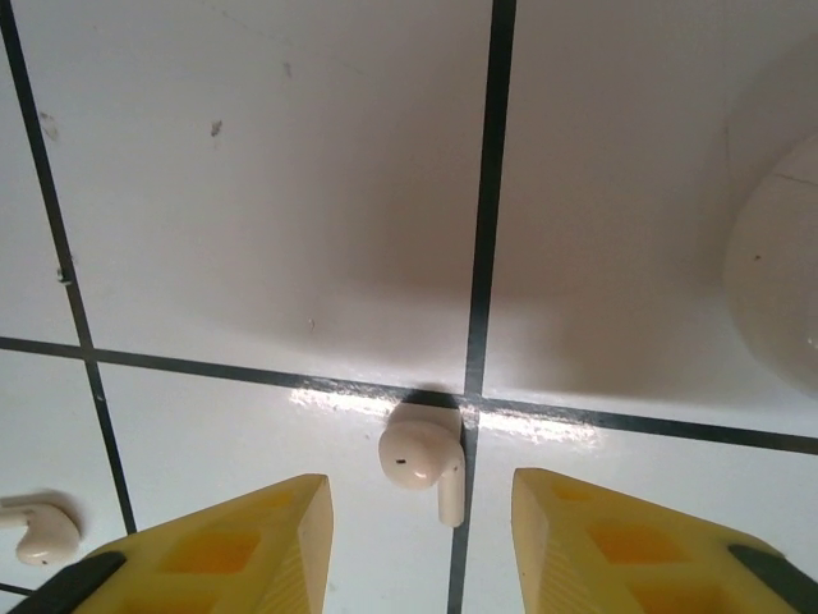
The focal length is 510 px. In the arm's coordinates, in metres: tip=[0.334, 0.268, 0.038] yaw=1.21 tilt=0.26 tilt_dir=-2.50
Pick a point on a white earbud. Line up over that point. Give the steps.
White earbud: at (49, 543)
Going straight down, the gripper lands at: (438, 439)
Error right in the picture ≈ -0.117 m
Error up in the picture ≈ -0.049 m
Picture right, in the arm's axes = (cos(yaw), sin(yaw)) = (cos(1.21), sin(1.21)) = (0.353, 0.936)
Picture up, in the arm's axes = (-sin(yaw), cos(yaw)) = (-0.936, 0.353)
Move = error right × picture right + error up × picture up = -0.117 × (0.353, 0.936) + (-0.049) × (-0.936, 0.353) = (0.005, -0.127) m
Target = tip + move = (0.334, 0.268) + (0.005, -0.127) = (0.339, 0.141) m
Distance to move = √(0.005² + (-0.127)²) = 0.127 m
Lined up already (within 0.02 m)? 0.127 ≥ 0.02, so no
